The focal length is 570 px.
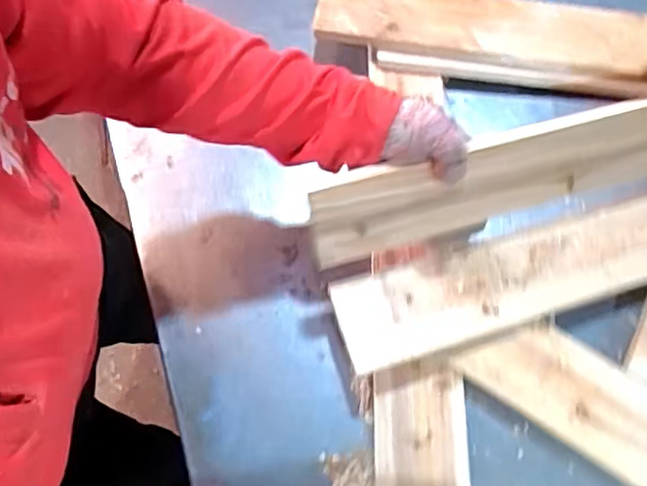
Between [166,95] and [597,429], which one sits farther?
[597,429]

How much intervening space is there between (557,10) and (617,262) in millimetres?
283

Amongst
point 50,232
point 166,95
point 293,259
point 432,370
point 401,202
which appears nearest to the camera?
point 50,232

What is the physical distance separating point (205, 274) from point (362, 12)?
32.2cm

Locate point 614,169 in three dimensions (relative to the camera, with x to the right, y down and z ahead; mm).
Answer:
(260, -66, 494)

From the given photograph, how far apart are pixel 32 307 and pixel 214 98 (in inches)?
7.98

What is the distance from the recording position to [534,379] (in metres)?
0.49

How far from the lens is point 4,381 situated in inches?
9.82

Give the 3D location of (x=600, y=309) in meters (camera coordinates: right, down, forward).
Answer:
(0.264, 0.063, 0.532)

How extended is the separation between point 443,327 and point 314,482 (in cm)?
17.1

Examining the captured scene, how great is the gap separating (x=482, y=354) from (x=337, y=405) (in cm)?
13.7

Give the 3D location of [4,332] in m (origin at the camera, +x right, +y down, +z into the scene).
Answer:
(-0.128, 0.035, 0.241)

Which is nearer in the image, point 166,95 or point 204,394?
point 166,95

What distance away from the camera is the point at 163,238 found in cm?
57.6

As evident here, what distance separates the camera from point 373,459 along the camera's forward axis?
0.49 meters

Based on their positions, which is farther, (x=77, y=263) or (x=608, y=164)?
(x=608, y=164)

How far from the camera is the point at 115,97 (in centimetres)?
38.2

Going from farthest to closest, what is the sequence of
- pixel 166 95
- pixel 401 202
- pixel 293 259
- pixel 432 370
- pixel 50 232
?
pixel 293 259 → pixel 432 370 → pixel 401 202 → pixel 166 95 → pixel 50 232

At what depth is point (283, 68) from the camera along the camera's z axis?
16.16 inches

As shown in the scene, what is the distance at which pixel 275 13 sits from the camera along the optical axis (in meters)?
0.69

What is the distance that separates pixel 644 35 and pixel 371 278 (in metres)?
0.40

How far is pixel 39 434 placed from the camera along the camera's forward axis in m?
0.27

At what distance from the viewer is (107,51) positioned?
346mm
